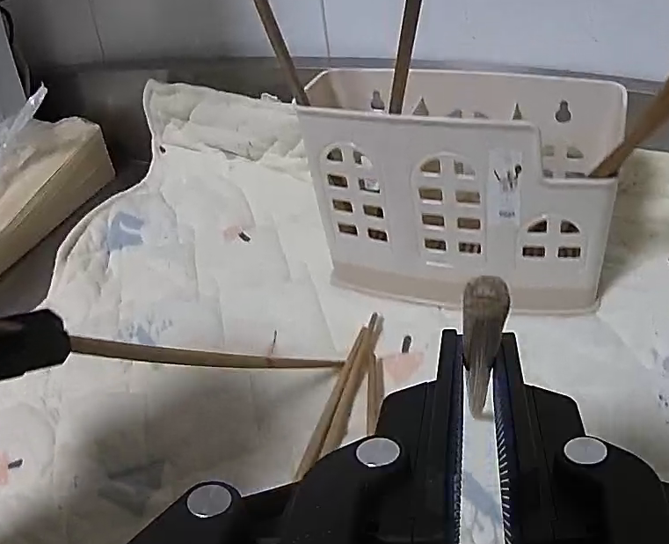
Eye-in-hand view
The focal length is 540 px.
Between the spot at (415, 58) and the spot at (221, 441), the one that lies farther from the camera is the spot at (415, 58).
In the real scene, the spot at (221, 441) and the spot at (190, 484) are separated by 3.5 cm, point to point.
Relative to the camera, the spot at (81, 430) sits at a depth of 33.7 cm.
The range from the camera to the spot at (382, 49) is 43.5 cm.
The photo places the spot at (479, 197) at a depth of 29.8 cm.
